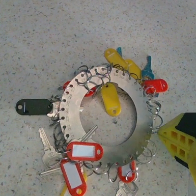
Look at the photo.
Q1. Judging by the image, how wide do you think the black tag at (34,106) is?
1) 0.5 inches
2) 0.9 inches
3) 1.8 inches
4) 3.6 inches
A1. 2

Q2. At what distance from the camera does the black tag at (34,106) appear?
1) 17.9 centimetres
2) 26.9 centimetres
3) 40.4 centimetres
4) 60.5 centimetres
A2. 2

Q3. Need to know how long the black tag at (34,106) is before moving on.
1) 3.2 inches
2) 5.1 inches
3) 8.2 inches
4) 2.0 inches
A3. 4

